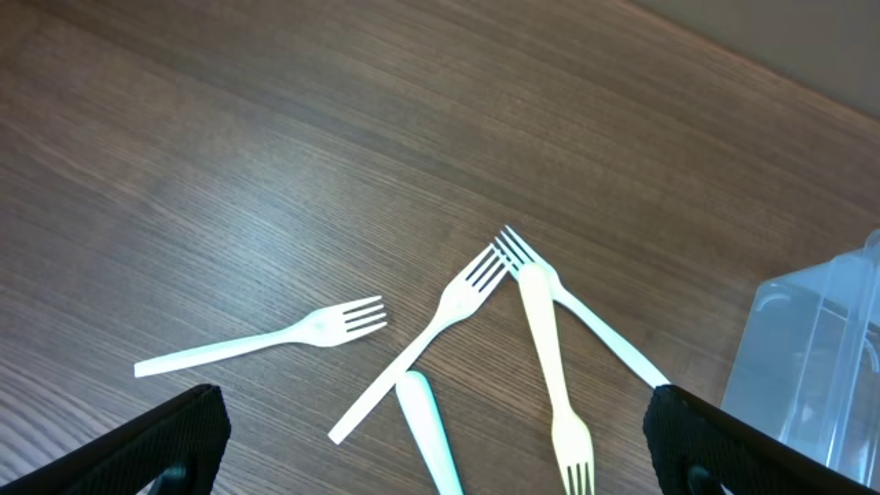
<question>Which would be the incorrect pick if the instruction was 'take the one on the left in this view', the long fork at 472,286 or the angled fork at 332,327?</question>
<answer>The long fork.</answer>
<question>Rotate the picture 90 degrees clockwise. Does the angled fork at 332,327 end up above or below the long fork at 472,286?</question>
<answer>Above.</answer>
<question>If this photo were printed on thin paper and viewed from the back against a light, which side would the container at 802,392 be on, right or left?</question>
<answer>Left.</answer>
